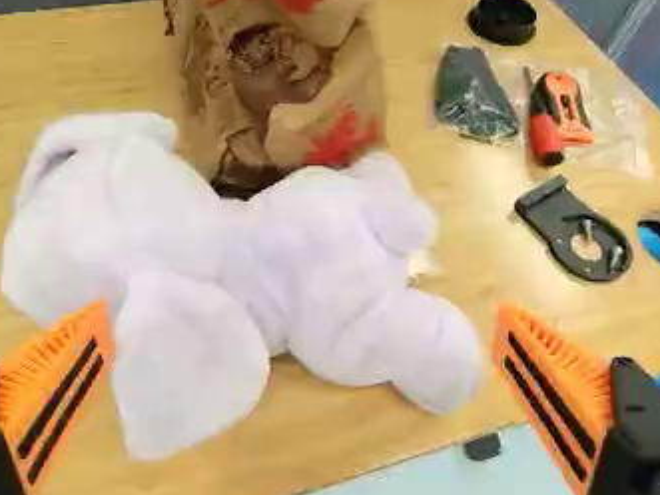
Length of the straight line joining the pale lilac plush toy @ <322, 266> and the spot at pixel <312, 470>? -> 147 millimeters.
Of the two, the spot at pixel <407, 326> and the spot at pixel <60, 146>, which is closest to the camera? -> The spot at pixel <60, 146>.
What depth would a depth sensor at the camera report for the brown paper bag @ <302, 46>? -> 308 millimeters.
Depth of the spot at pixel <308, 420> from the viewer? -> 355 millimeters.
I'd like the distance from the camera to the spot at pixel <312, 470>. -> 339 millimeters.
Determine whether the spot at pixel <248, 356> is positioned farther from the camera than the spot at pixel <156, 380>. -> Yes.
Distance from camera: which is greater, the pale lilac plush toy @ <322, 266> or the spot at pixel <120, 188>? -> The pale lilac plush toy @ <322, 266>.
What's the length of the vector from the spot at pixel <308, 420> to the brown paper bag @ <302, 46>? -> 262 millimeters.
